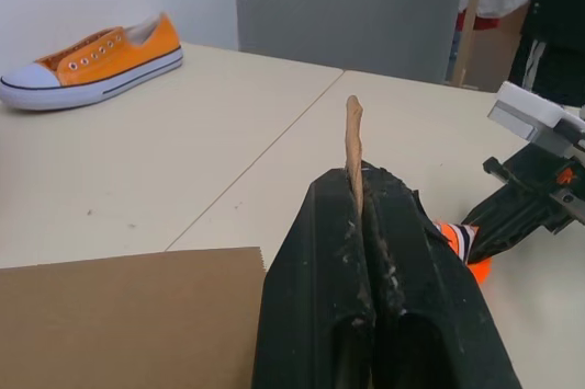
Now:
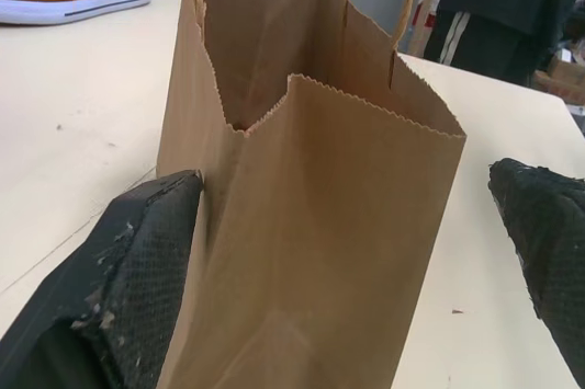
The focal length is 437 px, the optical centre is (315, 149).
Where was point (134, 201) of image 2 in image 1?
on the gripper
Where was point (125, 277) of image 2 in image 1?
on the gripper
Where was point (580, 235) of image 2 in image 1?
on the gripper
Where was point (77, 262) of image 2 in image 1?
on the gripper
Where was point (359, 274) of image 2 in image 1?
out of view
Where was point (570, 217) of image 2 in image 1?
on the gripper
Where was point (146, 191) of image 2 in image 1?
on the gripper
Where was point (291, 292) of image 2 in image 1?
out of view
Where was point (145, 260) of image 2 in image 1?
on the gripper
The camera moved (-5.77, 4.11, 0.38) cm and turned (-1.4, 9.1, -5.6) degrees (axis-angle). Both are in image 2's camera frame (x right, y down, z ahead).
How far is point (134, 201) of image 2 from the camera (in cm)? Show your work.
In image 1: it moves with the camera, so can't triangulate
Estimated depth ≈ 7.5 cm
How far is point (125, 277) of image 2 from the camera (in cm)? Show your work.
In image 1: it moves with the camera, so can't triangulate
Estimated depth ≈ 6.1 cm
